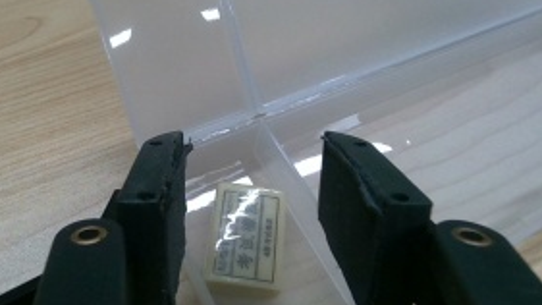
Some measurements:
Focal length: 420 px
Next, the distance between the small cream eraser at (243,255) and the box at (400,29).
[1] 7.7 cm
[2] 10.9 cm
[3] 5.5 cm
[2]
